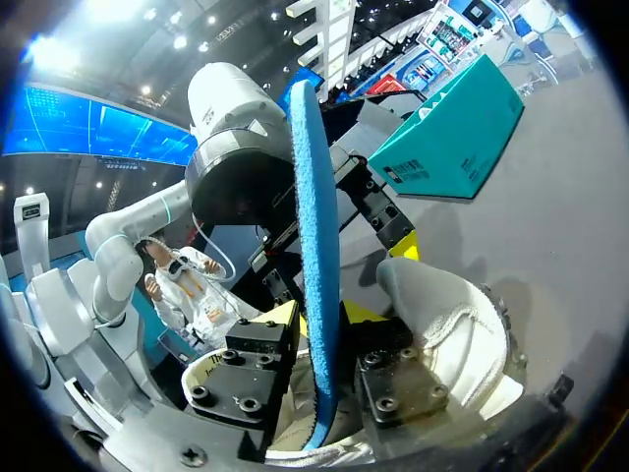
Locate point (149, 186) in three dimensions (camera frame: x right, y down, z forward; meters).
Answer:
(-4.945, -1.186, 4.539)

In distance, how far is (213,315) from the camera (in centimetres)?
101.9

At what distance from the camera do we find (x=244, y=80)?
0.194 meters

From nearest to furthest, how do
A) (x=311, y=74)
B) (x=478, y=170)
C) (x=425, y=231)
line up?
(x=478, y=170)
(x=425, y=231)
(x=311, y=74)

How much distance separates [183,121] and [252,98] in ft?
19.884

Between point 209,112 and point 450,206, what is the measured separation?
0.369m

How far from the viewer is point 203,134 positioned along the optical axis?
0.173 m

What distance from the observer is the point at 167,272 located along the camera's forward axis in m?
1.043

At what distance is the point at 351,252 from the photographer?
1.905 feet

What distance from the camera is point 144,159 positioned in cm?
387.5

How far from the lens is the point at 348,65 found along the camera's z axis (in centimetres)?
552.3

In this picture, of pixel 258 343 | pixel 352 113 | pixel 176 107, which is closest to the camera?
pixel 258 343

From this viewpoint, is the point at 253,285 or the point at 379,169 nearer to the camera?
the point at 379,169

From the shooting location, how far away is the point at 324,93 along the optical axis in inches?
231.69

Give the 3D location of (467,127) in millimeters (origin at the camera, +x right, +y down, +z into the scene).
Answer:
(227, -153, 233)

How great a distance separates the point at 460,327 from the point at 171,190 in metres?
0.685

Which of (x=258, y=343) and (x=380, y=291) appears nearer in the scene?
(x=258, y=343)

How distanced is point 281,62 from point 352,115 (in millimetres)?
4449

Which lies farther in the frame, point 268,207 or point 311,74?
point 311,74

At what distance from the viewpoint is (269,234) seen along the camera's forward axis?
0.184 m

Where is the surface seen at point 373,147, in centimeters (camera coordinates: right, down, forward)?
(68.8, -100.2, 242.5)

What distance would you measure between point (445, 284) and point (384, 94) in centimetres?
298.9

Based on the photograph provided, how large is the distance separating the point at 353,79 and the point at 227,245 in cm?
649.2
